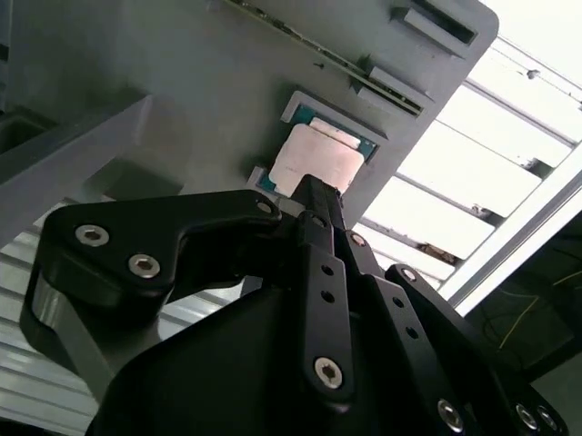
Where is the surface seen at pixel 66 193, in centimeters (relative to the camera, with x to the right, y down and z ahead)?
(-9.2, -0.9, 14.7)

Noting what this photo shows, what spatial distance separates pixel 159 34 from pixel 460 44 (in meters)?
0.143

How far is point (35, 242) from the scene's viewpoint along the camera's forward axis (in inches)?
10.45

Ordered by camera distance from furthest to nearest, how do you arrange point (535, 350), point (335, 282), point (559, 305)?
point (535, 350), point (559, 305), point (335, 282)

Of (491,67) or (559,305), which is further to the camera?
(559,305)

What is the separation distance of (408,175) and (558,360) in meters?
1.705

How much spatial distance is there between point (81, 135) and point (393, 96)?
0.439ft

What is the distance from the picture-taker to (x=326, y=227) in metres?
0.127

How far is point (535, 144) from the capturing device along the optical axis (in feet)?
0.677

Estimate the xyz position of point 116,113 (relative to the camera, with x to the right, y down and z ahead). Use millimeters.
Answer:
(-81, -48, 168)

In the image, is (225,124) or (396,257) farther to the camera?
(396,257)

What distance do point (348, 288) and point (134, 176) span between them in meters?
0.167

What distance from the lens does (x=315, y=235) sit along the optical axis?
0.116 m

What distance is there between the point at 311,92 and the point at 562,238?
121.7cm

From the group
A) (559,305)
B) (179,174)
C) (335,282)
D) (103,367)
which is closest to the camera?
(103,367)

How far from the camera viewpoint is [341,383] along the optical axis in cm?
6.4

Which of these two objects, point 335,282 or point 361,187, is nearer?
point 335,282

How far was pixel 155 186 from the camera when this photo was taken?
0.741 feet

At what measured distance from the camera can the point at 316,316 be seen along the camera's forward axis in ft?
0.249

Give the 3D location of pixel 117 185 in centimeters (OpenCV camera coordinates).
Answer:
(-10.9, -1.9, 22.8)

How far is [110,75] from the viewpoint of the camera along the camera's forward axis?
0.193 m

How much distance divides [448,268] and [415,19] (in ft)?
0.560

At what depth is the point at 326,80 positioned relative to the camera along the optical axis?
7.38 inches
